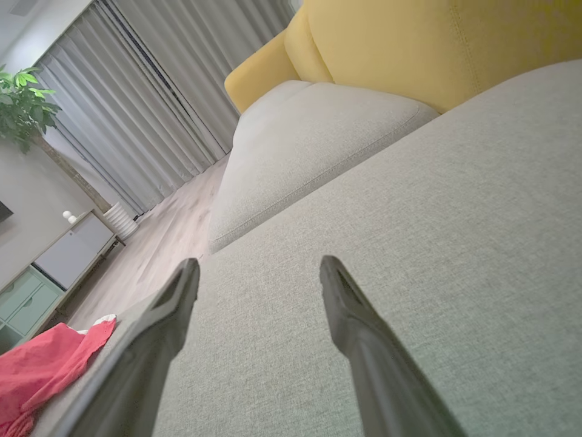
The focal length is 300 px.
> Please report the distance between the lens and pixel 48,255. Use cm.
Looks like 205.4 centimeters.
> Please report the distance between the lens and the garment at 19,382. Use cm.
Looks like 34.5 centimeters.
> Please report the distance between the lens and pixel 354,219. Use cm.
Looks like 31.8 centimeters.
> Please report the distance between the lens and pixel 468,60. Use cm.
Looks like 52.5 centimeters.
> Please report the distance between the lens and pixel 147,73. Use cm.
Looks like 327.4 centimeters.
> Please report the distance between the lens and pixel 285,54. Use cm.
Looks like 252.9 centimeters.
